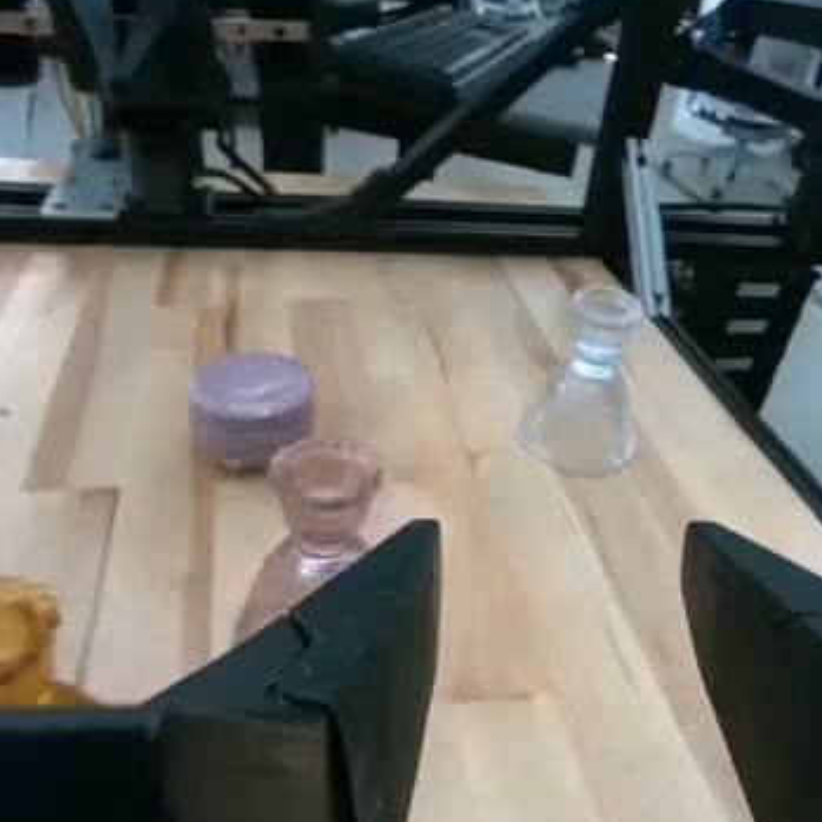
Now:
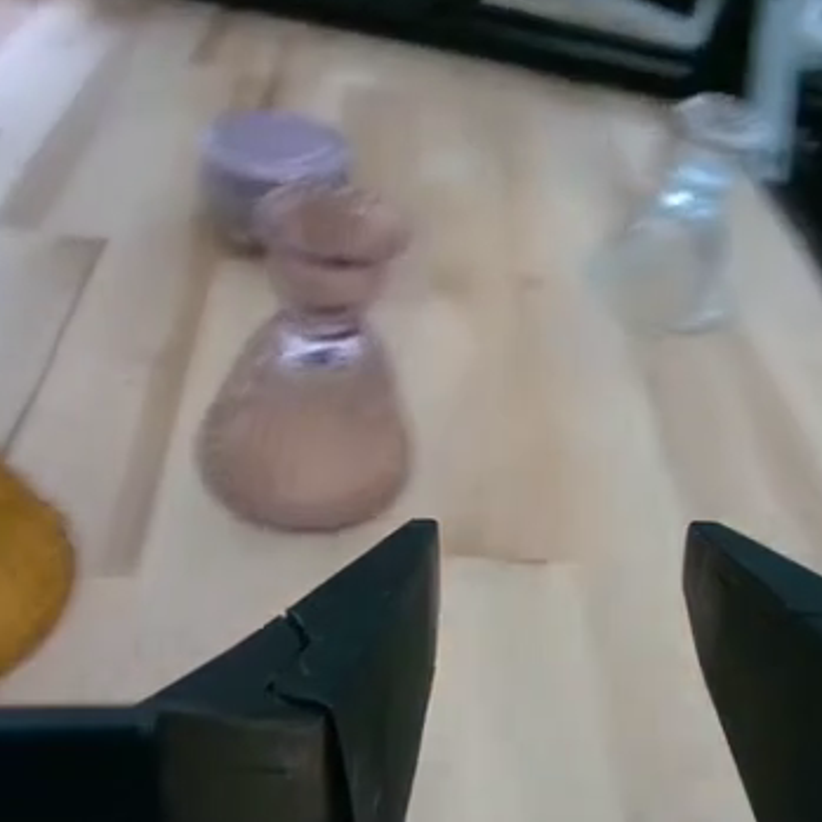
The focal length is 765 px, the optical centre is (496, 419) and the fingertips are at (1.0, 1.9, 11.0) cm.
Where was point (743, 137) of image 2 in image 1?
[626, 317]
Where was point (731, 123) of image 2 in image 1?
[615, 308]
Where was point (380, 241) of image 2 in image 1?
[362, 478]
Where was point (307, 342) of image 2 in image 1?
[314, 560]
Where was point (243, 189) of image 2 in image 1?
[231, 426]
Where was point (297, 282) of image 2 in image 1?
[303, 518]
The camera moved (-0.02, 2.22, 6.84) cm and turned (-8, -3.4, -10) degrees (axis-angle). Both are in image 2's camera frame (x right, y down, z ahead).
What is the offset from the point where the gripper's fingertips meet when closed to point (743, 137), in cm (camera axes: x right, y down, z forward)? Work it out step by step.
In image 1: (626, 317)
Lens distortion: small
Without the rotation = (626, 317) rotated by (8, 3.4, 10) degrees = (703, 233)
Shift in y = 233 − 137 = 96 px
Pixels from centre = 233 − 419 = -186 px
Depth = (focal length × move down − pixels from centre × move ahead) / shift = (765 × 2.22 − (-186) × 6.84) / 96 = (1698.3 − (-1272.24)) / 96 = 2970.54 / 96 = 30.9 cm
Right of the camera = (x − centre x) × depth / focal length = (743 − 496) × 30.9 / 765 = 10.0 cm
Down from the camera = (y − centre y) × depth / focal length = (137 − 419) × 30.9 / 765 = -11.4 cm
Offset = (right, down, depth) − fingertips = (10.0, -11.4, 30.9) − (1.0, 1.9, 11.0) = (9.0, -13.3, 19.9) cm
If I closed now, would that point be between the fingertips? no
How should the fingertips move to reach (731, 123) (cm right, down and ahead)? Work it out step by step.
In image 1: (615, 308)
Lens distortion: small
Without the rotation = (615, 308) rotated by (8, 3.4, 10) degrees = (694, 222)
Shift in y = 222 − 123 = 99 px
Pixels from centre = 222 − 419 = -197 px
Depth = (focal length × move down − pixels from centre × move ahead) / shift = (765 × 2.22 − (-197) × 6.84) / 99 = (1698.3 − (-1347.48)) / 99 = 3045.78 / 99 = 30.8 cm
Right of the camera = (x − centre x) × depth / focal length = (731 − 496) × 30.8 / 765 = 9.5 cm
Down from the camera = (y − centre y) × depth / focal length = (123 − 419) × 30.8 / 765 = -11.9 cm
Offset = (right, down, depth) − fingertips = (9.5, -11.9, 30.8) − (1.0, 1.9, 11.0) = (8.5, -13.8, 19.8) cm
If I closed now, would that point be between the fingertips? no
